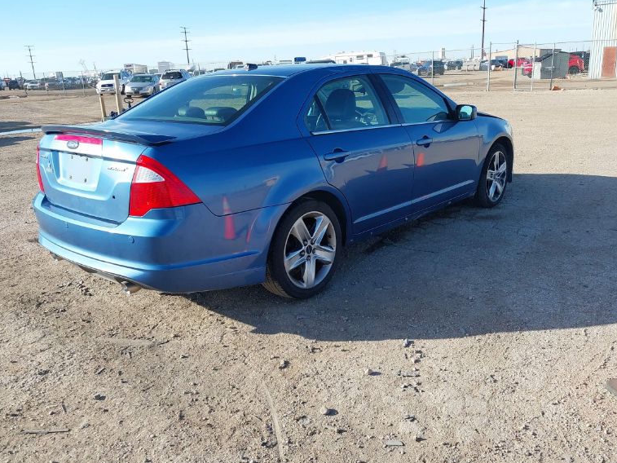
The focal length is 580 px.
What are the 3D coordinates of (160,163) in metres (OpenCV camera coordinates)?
(-0.83, -0.38, 3.26)

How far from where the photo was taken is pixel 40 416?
290 centimetres

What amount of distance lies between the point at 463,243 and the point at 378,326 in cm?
188

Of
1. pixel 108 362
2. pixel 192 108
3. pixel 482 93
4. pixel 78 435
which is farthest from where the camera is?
pixel 482 93

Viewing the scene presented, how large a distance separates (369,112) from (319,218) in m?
1.15

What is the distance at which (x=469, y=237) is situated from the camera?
17.9ft

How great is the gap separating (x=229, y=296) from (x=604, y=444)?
2606 millimetres

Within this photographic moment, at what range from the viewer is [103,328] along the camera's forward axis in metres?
3.85

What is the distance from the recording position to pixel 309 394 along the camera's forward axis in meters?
3.07

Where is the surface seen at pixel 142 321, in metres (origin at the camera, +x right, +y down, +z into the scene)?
(-1.13, 0.61, 3.94)

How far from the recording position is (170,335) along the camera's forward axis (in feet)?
12.3

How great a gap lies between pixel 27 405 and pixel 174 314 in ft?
3.96

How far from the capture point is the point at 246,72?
4.63 m

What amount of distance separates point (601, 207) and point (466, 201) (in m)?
1.48

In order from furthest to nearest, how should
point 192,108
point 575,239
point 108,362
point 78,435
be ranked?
point 575,239 → point 192,108 → point 108,362 → point 78,435

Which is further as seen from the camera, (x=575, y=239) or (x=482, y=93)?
(x=482, y=93)

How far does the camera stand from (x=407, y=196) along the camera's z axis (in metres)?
5.01

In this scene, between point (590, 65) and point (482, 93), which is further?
point (590, 65)

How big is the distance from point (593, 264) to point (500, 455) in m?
2.71

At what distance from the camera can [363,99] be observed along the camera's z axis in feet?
15.6

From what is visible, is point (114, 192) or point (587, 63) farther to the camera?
point (587, 63)

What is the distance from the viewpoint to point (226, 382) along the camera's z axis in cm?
319

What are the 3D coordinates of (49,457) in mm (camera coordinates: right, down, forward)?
(-1164, 1016, 2603)
